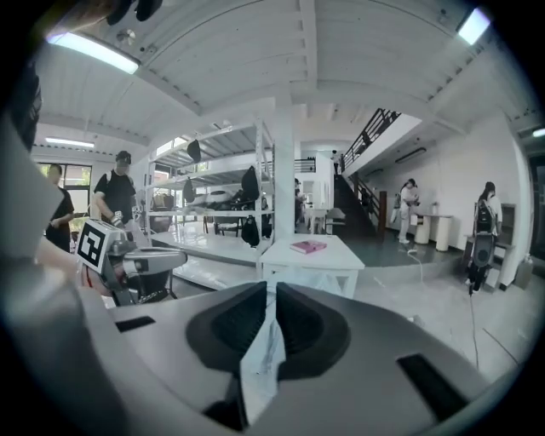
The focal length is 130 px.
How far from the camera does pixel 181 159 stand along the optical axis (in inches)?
67.57

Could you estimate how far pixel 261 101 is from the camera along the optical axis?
1.511 m

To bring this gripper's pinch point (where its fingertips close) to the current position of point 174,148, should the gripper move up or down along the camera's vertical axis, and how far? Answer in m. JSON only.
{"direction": "up", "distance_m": 0.971}

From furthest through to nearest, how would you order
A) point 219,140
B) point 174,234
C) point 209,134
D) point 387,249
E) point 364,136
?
point 364,136 > point 387,249 > point 174,234 > point 219,140 > point 209,134

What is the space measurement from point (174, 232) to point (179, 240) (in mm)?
696

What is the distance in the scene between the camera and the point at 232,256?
121.5 cm

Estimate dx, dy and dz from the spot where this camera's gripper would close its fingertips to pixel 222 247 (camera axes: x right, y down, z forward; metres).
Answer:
(-0.580, 0.272, 1.281)

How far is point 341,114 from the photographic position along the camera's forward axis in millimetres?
5066

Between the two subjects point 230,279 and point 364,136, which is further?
point 364,136

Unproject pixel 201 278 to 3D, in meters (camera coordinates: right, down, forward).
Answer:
(-0.929, 0.765, 1.425)

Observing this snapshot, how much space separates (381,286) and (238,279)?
186.9cm

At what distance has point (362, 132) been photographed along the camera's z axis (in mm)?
3785

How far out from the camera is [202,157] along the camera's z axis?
177.7cm

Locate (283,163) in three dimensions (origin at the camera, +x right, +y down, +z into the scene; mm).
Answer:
(105, -662, 1449)

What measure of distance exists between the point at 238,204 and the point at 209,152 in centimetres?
107.7

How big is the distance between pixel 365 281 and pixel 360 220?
263.2 centimetres

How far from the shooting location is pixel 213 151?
5.203ft

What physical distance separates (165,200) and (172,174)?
1341 millimetres

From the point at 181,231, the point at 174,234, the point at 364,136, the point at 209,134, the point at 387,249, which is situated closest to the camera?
the point at 209,134

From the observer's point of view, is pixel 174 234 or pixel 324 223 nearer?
pixel 174 234

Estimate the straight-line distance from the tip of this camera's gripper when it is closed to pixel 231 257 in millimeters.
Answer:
1241

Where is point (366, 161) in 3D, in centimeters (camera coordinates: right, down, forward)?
(304.7, -190.3, 350.6)

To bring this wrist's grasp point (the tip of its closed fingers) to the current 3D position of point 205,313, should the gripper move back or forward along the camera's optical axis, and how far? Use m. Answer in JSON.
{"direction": "back", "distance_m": 0.049}

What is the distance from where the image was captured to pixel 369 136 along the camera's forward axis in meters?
3.560

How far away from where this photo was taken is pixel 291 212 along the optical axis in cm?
148.3

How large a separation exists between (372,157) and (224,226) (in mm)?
4429

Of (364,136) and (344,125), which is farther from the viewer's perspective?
(344,125)
